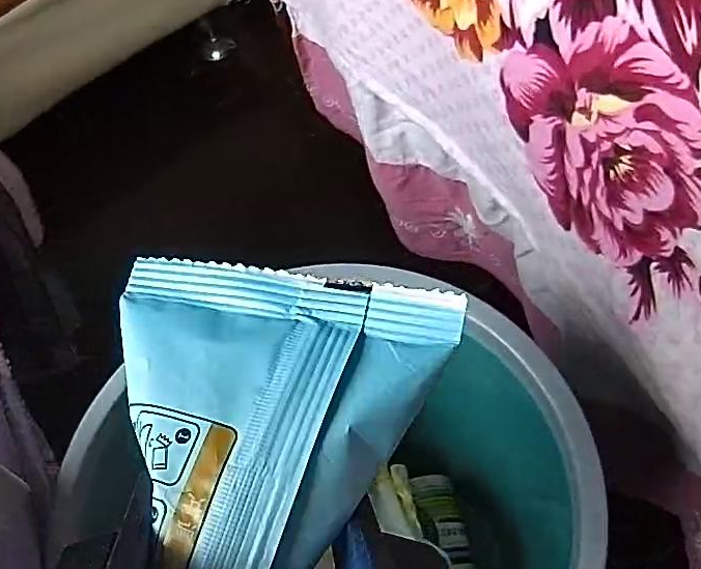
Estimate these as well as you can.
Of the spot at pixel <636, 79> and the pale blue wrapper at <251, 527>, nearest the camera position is the pale blue wrapper at <251, 527>.
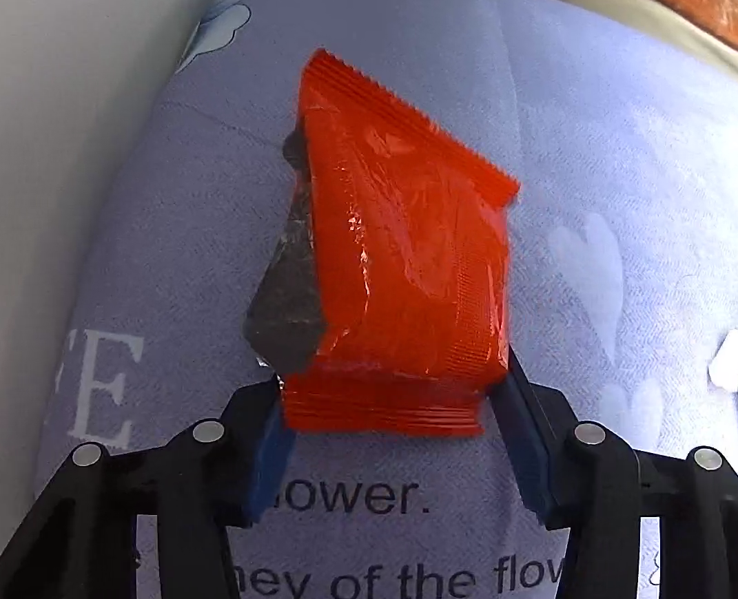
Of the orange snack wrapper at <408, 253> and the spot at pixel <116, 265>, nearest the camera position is the orange snack wrapper at <408, 253>.
